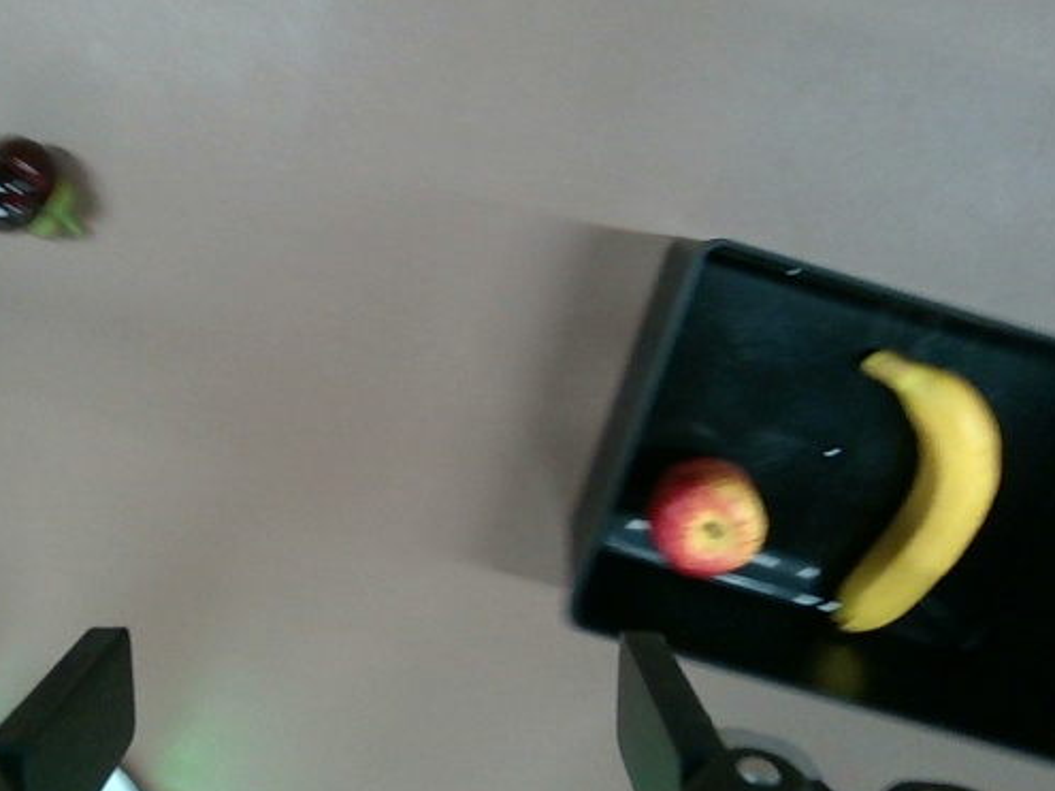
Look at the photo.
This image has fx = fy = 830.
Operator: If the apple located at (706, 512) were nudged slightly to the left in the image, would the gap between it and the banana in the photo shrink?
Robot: no
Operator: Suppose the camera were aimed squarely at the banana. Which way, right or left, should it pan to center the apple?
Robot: left
